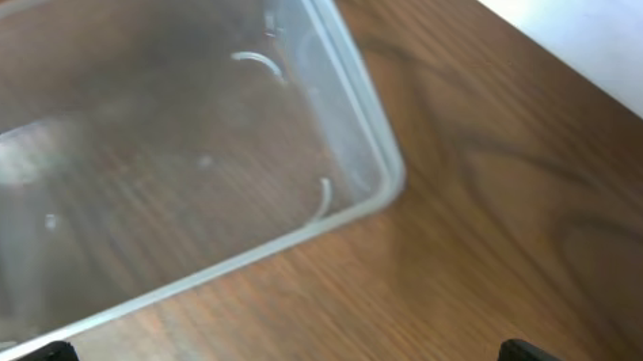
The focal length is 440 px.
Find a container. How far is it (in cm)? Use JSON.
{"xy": [122, 133], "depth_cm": 33.1}
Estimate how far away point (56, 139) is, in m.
0.332
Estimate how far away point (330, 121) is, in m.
0.327
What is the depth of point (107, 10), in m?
0.258
